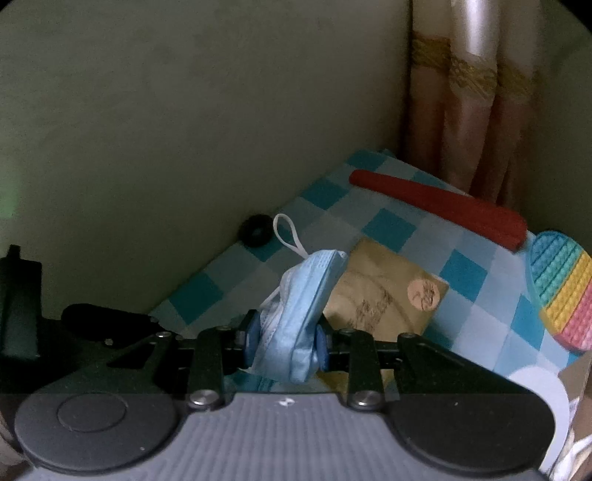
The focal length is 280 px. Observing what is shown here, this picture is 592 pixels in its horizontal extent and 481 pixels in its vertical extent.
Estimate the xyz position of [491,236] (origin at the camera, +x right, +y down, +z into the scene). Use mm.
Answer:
(268, -23, 292)

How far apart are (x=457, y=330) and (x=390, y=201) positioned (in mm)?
196

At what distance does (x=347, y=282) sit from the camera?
217 millimetres

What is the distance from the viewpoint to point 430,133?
0.457m

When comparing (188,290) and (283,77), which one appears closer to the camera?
(283,77)

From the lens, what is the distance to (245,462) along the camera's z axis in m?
0.038

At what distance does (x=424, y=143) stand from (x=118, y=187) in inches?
21.23

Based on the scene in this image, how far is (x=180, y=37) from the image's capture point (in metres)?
0.157

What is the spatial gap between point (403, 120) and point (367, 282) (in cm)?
46.0

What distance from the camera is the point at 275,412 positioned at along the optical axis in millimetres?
55

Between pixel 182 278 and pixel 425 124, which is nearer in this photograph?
pixel 182 278

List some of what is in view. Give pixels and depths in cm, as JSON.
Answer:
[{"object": "folded blue face mask", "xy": [300, 315], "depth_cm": 14.0}]

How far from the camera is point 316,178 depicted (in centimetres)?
39.9

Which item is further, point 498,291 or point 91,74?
point 498,291

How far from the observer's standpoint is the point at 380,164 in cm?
41.1

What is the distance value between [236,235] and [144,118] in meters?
0.190

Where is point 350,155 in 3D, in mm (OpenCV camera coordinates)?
(105, -164, 433)

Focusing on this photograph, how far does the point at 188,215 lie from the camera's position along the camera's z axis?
0.273 metres
